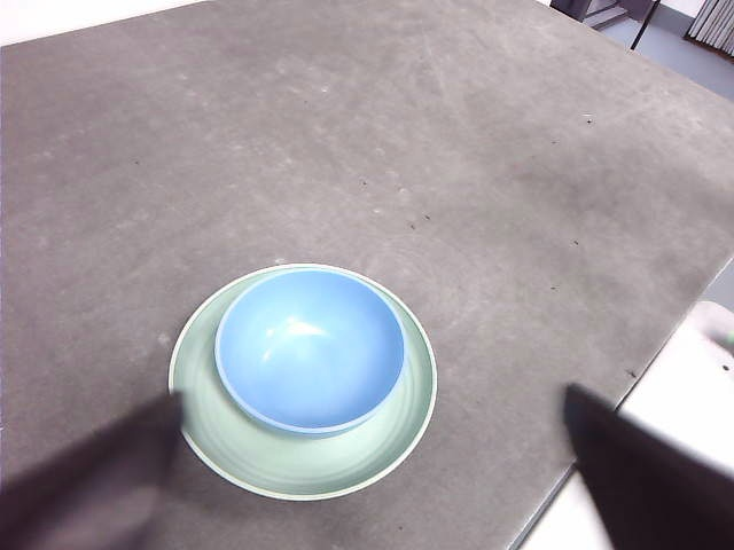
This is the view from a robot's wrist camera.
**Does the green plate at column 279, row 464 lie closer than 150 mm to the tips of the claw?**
No

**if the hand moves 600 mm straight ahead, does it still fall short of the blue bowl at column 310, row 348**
No

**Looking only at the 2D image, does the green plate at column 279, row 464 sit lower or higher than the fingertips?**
Lower

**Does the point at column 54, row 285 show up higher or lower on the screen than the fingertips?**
Higher

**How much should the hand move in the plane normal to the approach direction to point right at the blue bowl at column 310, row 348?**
56 mm to the left, 141 mm down

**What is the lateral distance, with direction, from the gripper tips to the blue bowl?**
56 mm to the left

